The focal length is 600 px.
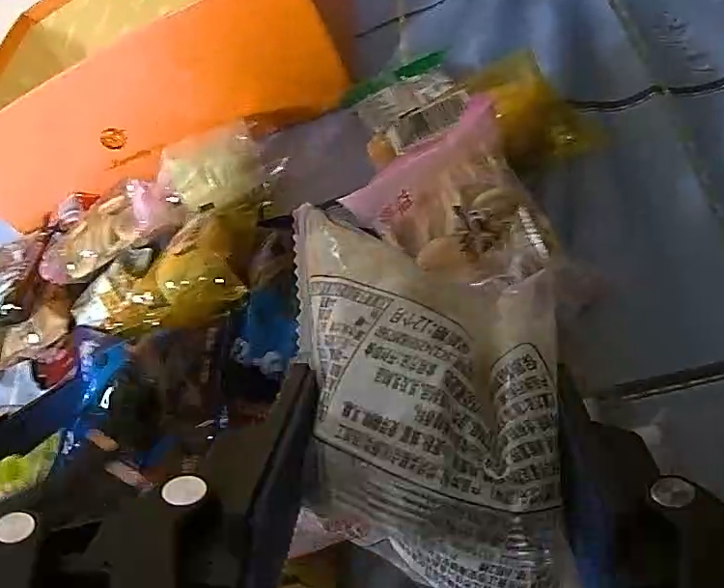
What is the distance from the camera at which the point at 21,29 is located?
1.575 feet

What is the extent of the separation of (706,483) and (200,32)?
0.346m

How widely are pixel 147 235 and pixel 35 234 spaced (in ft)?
0.544

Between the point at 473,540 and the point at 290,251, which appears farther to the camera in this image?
the point at 290,251

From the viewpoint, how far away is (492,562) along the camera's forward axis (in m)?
0.099

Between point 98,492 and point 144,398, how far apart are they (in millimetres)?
75

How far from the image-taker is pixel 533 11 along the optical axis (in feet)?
1.178

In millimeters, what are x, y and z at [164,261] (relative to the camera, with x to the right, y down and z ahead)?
(-101, -15, 292)

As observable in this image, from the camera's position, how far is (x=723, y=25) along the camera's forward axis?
28.7cm

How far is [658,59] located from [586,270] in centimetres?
15.5

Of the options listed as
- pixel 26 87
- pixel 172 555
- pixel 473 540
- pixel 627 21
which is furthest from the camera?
pixel 26 87

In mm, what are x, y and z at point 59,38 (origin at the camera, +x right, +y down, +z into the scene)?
(-320, -249, 513)

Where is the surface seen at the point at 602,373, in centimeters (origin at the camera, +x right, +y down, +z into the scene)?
(9.8, 3.4, 23.0)

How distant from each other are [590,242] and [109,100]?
307 millimetres

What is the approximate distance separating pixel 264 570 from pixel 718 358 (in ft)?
0.675

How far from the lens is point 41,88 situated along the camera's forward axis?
13.23 inches

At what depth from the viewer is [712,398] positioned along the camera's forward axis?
204mm

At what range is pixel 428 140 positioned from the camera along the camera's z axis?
0.892ft

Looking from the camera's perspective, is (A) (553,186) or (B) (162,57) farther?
(B) (162,57)

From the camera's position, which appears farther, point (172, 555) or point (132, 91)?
point (132, 91)

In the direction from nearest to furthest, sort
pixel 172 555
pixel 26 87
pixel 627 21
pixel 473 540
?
pixel 172 555 → pixel 473 540 → pixel 627 21 → pixel 26 87

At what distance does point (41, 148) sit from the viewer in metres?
0.381

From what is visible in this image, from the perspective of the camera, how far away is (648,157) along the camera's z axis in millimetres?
270
